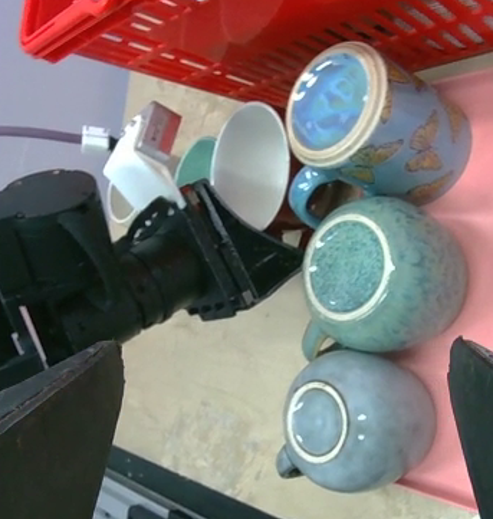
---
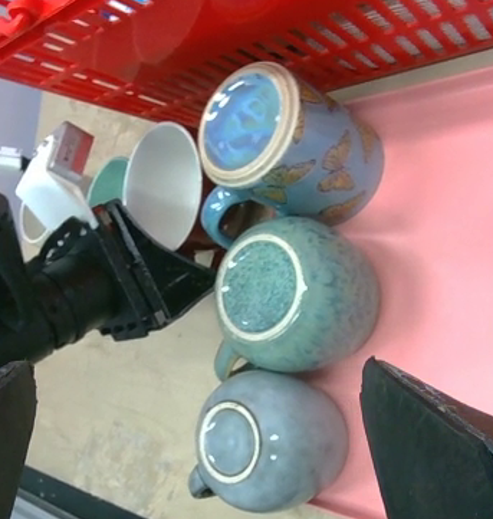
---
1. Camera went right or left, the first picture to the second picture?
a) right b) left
a
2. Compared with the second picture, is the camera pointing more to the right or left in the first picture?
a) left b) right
a
